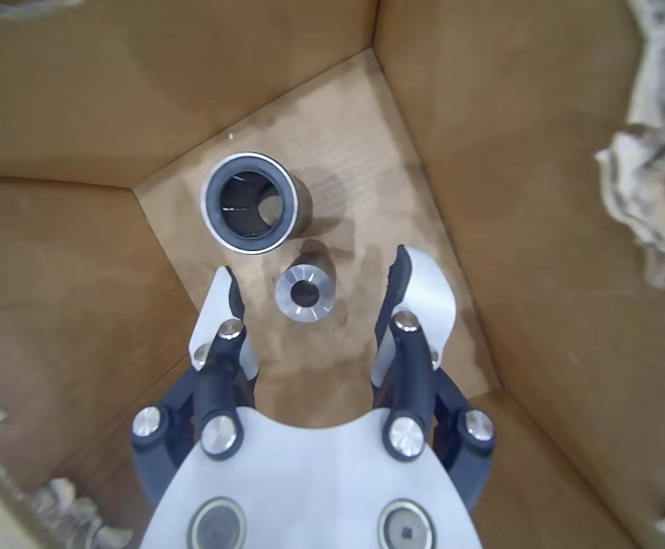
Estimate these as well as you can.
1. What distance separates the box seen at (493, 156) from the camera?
About 98 mm
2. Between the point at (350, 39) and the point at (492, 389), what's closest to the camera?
The point at (350, 39)
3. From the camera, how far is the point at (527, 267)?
About 107 mm
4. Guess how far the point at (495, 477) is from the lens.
About 142 mm
